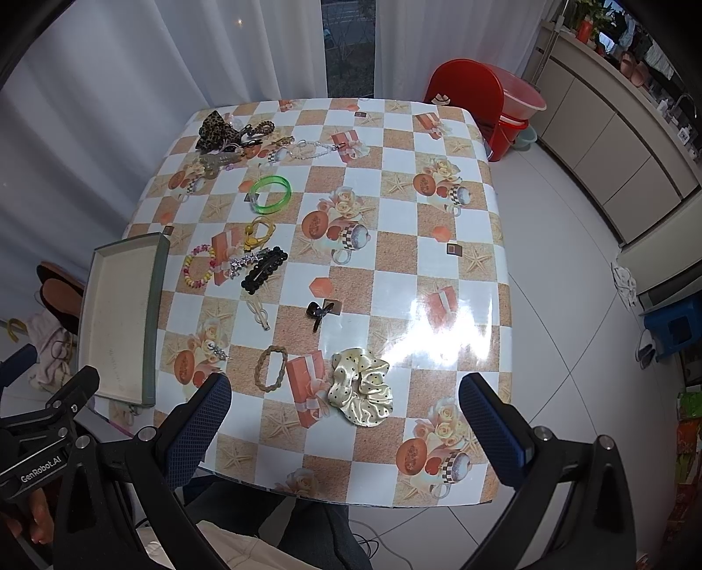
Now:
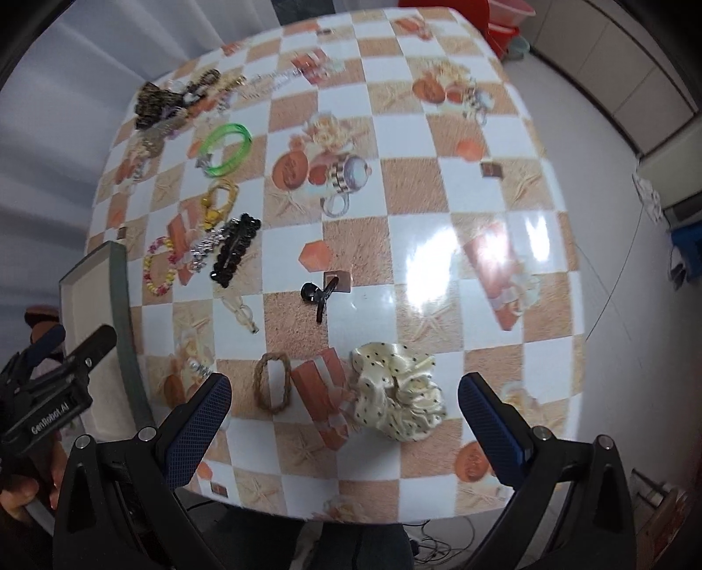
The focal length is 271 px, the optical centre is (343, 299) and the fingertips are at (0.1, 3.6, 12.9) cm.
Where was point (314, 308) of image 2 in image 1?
[313, 321]
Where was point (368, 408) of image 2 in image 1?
[339, 388]
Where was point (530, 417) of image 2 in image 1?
[458, 428]
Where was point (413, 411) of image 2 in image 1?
[369, 401]
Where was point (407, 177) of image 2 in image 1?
[393, 246]
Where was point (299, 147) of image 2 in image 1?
[324, 210]
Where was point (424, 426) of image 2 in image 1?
[376, 416]
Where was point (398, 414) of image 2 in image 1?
[358, 402]
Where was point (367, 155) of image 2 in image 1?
[369, 226]
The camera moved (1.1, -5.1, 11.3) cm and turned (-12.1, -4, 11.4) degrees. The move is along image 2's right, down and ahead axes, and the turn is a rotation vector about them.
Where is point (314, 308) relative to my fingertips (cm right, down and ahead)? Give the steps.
Match in image 1: (313, 321)
Lens distortion: small
With the camera's turn undone = (313, 321) rotated by (12.1, 4, -11.4) degrees = (331, 268)
Shift in y = 268 - 308 = -40 px
Pixels from centre = 268 - 299 = -31 px
Depth = (focal length * move down - pixels from centre * move ahead) / shift = (271 * (-5.1) - (-31) * 11.3) / (-40) = (-1382.1 - (-350.3)) / (-40) = -1031.8 / (-40) = 25.8 cm
Right of the camera = (x - centre x) * depth / focal length = (314 - 343) * 25.8 / 271 = -2.8 cm
Down from the camera = (y - centre y) * depth / focal length = (308 - 299) * 25.8 / 271 = 0.9 cm
Offset = (right, down, depth) - fingertips = (-2.8, 0.9, 25.8) - (0.1, 3.6, 12.9) = (-2.9, -2.7, 12.9) cm
If I closed now, would that point be between the fingertips? no
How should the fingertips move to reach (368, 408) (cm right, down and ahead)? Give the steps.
Match in image 1: (339, 388)
Lens distortion: small
With the camera's turn undone = (339, 388) rotated by (12.1, 4, -11.4) degrees = (369, 326)
Shift in y = 326 - 408 = -82 px
Pixels from centre = 326 - 299 = 27 px
Depth = (focal length * move down - pixels from centre * move ahead) / shift = (271 * (-5.1) - 27 * 11.3) / (-82) = (-1382.1 - 305.1) / (-82) = -1687.2 / (-82) = 20.6 cm
Right of the camera: about 2.0 cm
Down from the camera: about 8.8 cm
Offset = (right, down, depth) - fingertips = (2.0, 8.8, 20.6) - (0.1, 3.6, 12.9) = (1.9, 5.2, 7.7) cm
If I closed now, would that point be between the fingertips? no
